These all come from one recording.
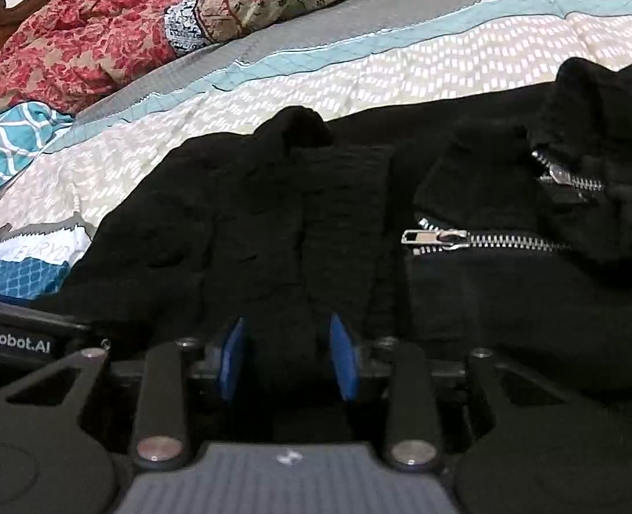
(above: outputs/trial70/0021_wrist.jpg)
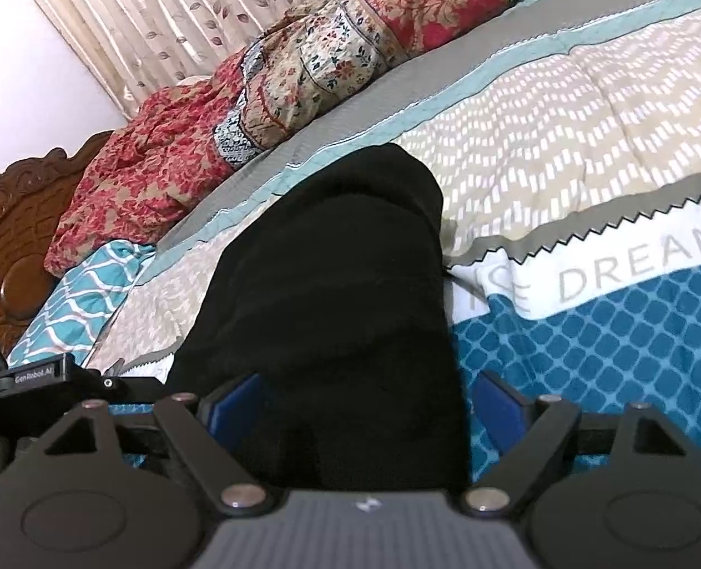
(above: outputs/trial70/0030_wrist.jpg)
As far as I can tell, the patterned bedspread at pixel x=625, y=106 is 22.9cm from the camera.
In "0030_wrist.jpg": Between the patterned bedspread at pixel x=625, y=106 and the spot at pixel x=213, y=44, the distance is 149.6cm.
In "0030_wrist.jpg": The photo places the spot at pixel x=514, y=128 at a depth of 30.9cm.
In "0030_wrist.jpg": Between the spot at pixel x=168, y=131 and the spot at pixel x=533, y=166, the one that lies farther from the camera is the spot at pixel x=168, y=131.
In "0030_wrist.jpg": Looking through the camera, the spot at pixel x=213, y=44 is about 129.9cm away.
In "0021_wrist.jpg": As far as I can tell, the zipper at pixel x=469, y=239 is 16.6cm from the camera.
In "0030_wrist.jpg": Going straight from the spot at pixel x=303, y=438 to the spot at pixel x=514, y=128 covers 29.4cm.
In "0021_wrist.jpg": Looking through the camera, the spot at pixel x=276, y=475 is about 5.3cm away.
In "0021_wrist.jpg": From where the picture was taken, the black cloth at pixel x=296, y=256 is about 18.1cm away.
